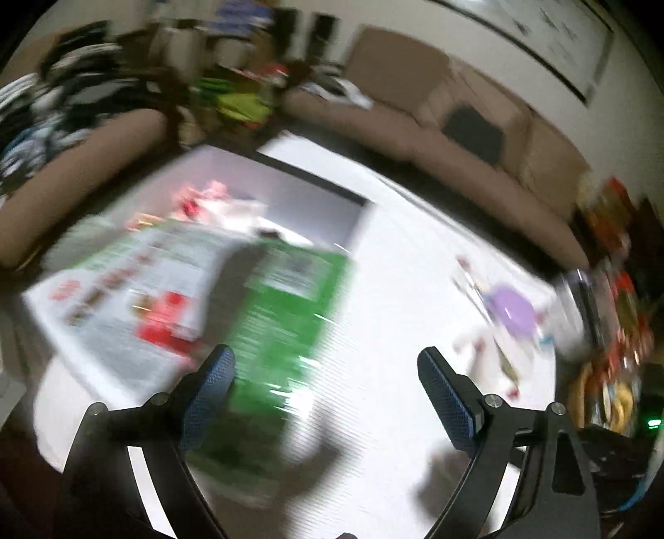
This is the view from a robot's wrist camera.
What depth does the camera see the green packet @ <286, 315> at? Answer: Approximately 17.2 cm.
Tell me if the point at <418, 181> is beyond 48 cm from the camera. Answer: yes
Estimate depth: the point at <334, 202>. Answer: It's roughly 33.2 cm from the lens.
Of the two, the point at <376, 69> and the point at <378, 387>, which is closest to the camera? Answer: It looks like the point at <378, 387> is nearer.
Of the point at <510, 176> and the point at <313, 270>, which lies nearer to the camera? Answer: The point at <313, 270> is the nearer one.
